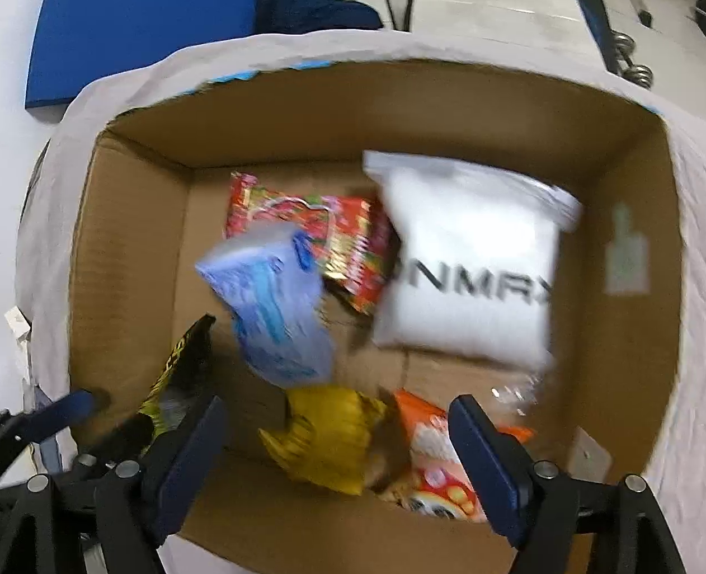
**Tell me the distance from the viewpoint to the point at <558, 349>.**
20 centimetres

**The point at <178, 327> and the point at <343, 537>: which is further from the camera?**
The point at <178, 327>

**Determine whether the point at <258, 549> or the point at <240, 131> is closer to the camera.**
The point at <258, 549>

